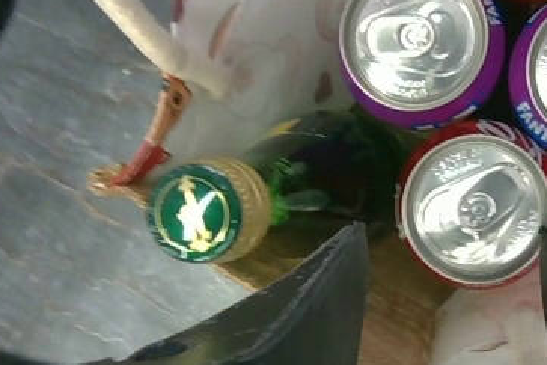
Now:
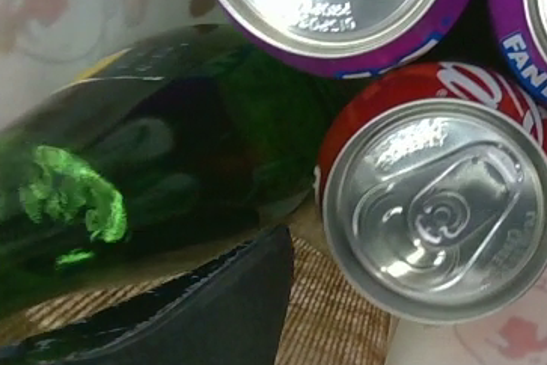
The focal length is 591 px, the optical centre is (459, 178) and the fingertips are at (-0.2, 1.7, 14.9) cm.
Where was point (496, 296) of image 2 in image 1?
[511, 266]
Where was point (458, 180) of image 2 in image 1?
[487, 185]
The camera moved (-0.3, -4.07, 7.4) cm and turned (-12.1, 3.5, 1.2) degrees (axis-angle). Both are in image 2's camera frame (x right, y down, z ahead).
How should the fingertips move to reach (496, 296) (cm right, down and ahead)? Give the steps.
Same point in image 1: (511, 266)
Lens distortion: small
Without the rotation = (511, 266) rotated by (12.1, -3.5, -1.2) degrees = (475, 140)
Disparity in y = 140 - 296 = -156 px
Pixels from centre = 140 - 178 = -38 px
Depth = (focal length * move down - pixels from centre * move ahead) / disparity = (591 * (-4.07) - (-38) * 7.4) / (-156) = (-2405.37 - (-281.2)) / (-156) = -2124.17 / (-156) = 13.6 cm
Right of the camera = (x - centre x) * depth / focal length = (496 - 459) * 13.6 / 591 = 0.9 cm
Down from the camera = (y - centre y) * depth / focal length = (296 - 178) * 13.6 / 591 = 2.7 cm
From the fingertips = (right, down, depth) - fingertips = (0.9, 2.7, 13.6) - (-0.2, 1.7, 14.9) = (1.1, 1.0, -1.3) cm
Between the fingers? yes
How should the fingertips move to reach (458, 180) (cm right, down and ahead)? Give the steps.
Same point in image 1: (487, 185)
Lens distortion: small
Without the rotation = (487, 185) rotated by (12.1, -3.5, -1.2) degrees = (450, 58)
Disparity in y = 58 - 180 = -122 px
Pixels from centre = 58 - 178 = -120 px
Depth = (focal length * move down - pixels from centre * move ahead) / disparity = (591 * (-4.07) - (-120) * 7.4) / (-122) = (-2405.37 - (-888)) / (-122) = -1517.37 / (-122) = 12.4 cm
Right of the camera = (x - centre x) * depth / focal length = (458 - 459) * 12.4 / 591 = 0.0 cm
Down from the camera = (y - centre y) * depth / focal length = (180 - 178) * 12.4 / 591 = 0.0 cm
From the fingertips = (right, down, depth) - fingertips = (0.0, 0.0, 12.4) - (-0.2, 1.7, 14.9) = (0.2, -1.7, -2.5) cm
Between the fingers? no
